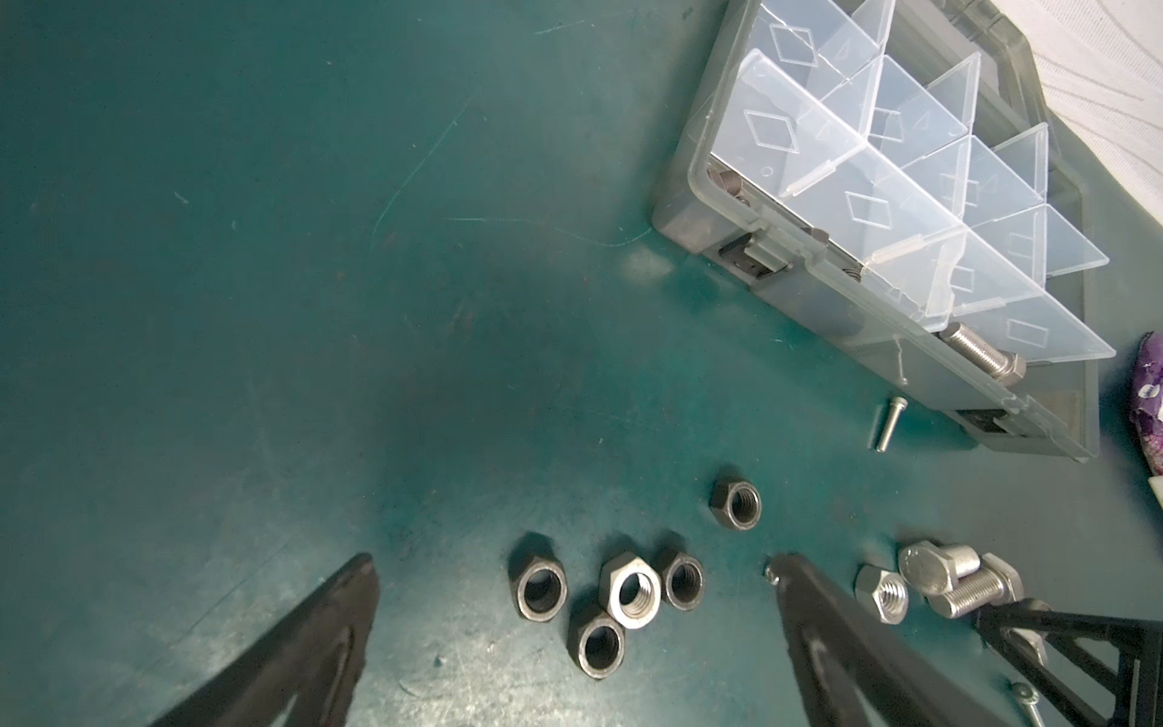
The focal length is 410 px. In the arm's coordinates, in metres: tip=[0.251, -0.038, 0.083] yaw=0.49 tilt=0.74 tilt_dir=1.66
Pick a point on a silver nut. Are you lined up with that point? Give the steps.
Silver nut: pixel (627, 574)
Going straight down, the gripper lands at: (504, 527)
Error right in the picture ≈ 0.050 m
Error up in the picture ≈ -0.019 m
Picture right, in the arm's axes = (cos(yaw), sin(yaw)) = (cos(0.49), sin(0.49)) = (0.882, 0.471)
Picture up, in the arm's axes = (-sin(yaw), cos(yaw)) = (-0.471, 0.882)
Move = error right × picture right + error up × picture up = 0.050 × (0.882, 0.471) + (-0.019) × (-0.471, 0.882) = (0.053, 0.007) m
Target = tip + move = (0.251, -0.038) + (0.053, 0.007) = (0.304, -0.031) m
Length of the move = √(0.053² + 0.007²) = 0.053 m
Lined up (within 0.02 m)? 0.053 ≥ 0.02, so no
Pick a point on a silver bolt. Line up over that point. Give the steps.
Silver bolt: pixel (898, 404)
Going straight down, the gripper lands at: (504, 527)
Error right in the picture ≈ 0.245 m
Error up in the picture ≈ 0.053 m
Picture right, in the arm's axes = (cos(yaw), sin(yaw)) = (cos(0.49), sin(0.49)) = (0.882, 0.471)
Picture up, in the arm's axes = (-sin(yaw), cos(yaw)) = (-0.471, 0.882)
Move = error right × picture right + error up × picture up = 0.245 × (0.882, 0.471) + 0.053 × (-0.471, 0.882) = (0.191, 0.162) m
Target = tip + move = (0.251, -0.038) + (0.191, 0.162) = (0.442, 0.124) m
Length of the move = √(0.191² + 0.162²) = 0.250 m
Lined up before the move (within 0.02 m)? 0.250 ≥ 0.02, so no
